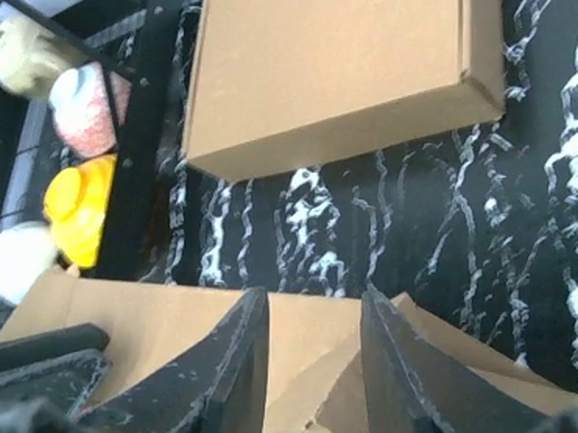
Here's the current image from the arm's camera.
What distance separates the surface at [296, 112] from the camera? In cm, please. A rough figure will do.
Approximately 45 centimetres
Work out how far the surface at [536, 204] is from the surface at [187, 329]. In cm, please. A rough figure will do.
Approximately 23 centimetres
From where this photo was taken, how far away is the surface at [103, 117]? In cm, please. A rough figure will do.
Approximately 67 centimetres
